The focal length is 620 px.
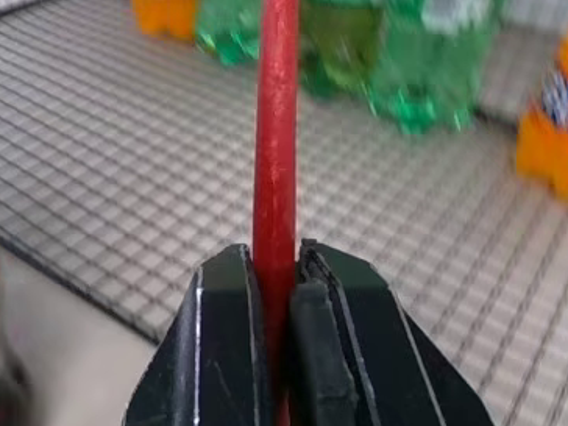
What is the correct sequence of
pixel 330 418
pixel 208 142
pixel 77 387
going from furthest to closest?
pixel 208 142 → pixel 77 387 → pixel 330 418

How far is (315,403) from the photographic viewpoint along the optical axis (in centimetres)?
6.4

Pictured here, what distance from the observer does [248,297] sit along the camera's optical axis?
0.251ft

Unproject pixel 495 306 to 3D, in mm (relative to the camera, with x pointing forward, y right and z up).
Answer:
(279, 91, -41)

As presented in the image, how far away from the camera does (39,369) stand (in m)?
0.223

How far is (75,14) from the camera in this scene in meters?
0.468

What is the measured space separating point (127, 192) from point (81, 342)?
0.309ft

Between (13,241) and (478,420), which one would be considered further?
(13,241)

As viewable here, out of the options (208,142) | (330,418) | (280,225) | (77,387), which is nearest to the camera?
(330,418)

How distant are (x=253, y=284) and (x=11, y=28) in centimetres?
43.9

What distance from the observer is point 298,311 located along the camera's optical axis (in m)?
0.075

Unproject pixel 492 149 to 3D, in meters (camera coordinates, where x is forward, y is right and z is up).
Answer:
(0.378, 0.122, 0.038)

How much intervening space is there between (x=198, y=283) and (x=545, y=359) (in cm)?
21.9

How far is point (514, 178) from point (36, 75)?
0.302 m

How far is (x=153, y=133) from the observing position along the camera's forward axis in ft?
1.151

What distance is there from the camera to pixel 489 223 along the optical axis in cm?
32.3

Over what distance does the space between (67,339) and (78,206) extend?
80 mm

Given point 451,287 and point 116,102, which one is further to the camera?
point 116,102

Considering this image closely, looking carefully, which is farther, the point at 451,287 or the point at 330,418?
the point at 451,287

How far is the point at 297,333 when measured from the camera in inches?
2.88

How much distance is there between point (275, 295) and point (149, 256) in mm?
198

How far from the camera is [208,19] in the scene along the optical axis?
0.409 meters

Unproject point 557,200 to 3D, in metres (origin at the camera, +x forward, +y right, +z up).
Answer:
(0.347, 0.145, 0.007)
